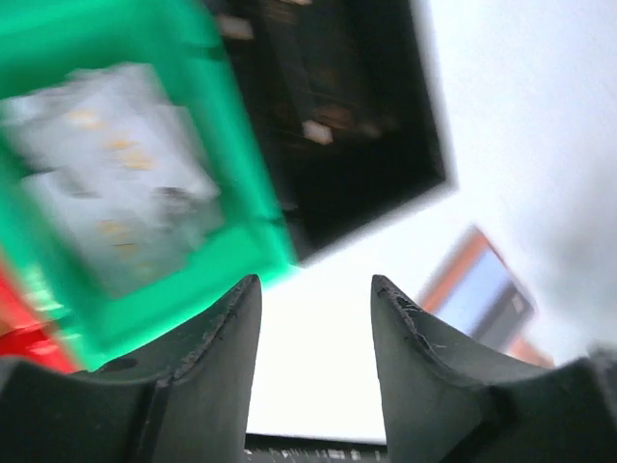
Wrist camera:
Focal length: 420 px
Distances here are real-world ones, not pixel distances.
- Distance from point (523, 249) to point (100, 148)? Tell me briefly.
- As the crow flies, point (100, 148) to point (523, 249) is 41.2 centimeters.
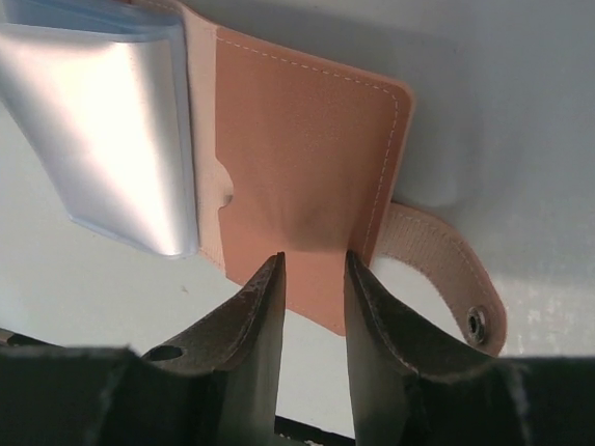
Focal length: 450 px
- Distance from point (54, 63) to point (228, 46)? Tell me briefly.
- As the crow flies, point (228, 46) to point (54, 63) is 5.5 centimeters.
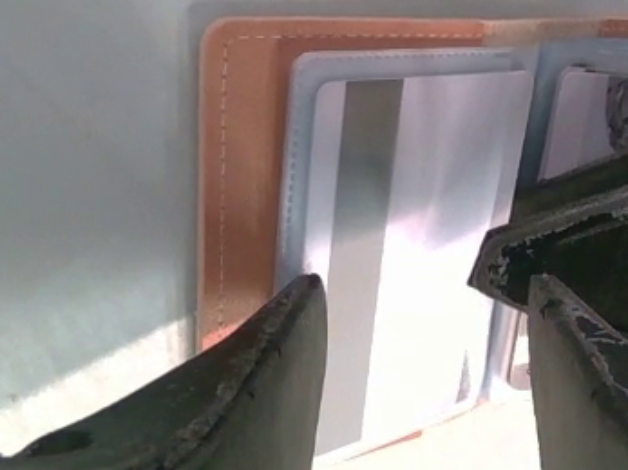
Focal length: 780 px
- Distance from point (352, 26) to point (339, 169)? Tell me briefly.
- As the crow flies, point (339, 169) to point (352, 26) is 2.8 centimeters.
